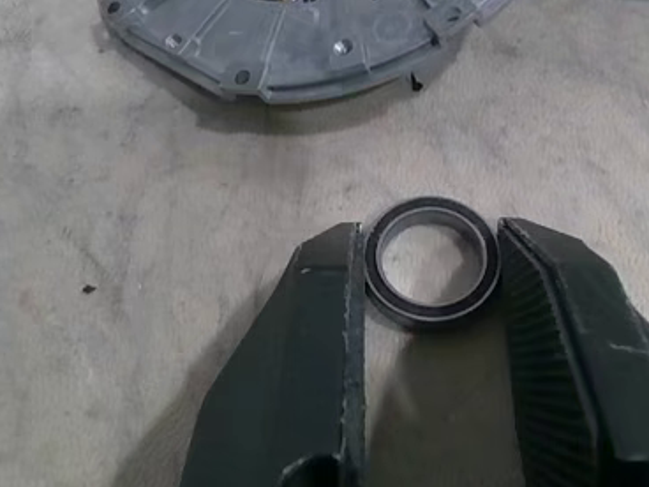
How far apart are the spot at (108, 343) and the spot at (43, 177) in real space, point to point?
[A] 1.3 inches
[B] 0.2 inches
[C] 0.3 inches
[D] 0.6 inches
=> A
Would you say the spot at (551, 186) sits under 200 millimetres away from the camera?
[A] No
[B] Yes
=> B
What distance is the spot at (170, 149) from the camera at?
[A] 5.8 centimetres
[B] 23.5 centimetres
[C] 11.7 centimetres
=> C
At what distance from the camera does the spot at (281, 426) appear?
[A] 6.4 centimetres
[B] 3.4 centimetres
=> A
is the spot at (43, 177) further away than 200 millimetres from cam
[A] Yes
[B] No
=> B
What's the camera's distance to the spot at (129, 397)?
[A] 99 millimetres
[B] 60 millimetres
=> A
